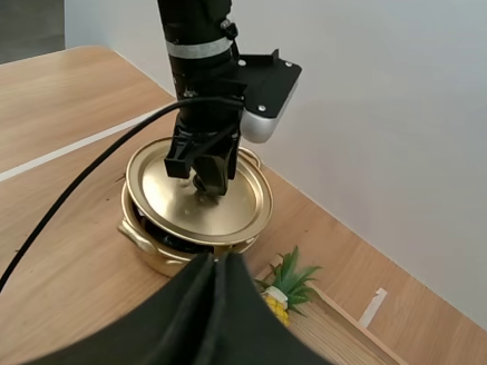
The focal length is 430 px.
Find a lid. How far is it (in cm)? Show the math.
Position in the image: (196, 216)
Edge pixels: (126, 179), (271, 209)
Size in the image = √((271 - 126)² + (209 - 179)²) = 148 px
Real size ≈ 16.6 cm
Depth = focal length × real size / size in the image = 430 × 16.6 / 148 = 48.2 cm
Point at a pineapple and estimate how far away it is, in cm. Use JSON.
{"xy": [285, 290], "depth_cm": 47.1}
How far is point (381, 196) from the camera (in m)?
0.60
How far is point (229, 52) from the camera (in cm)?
38.5
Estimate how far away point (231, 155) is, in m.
0.44
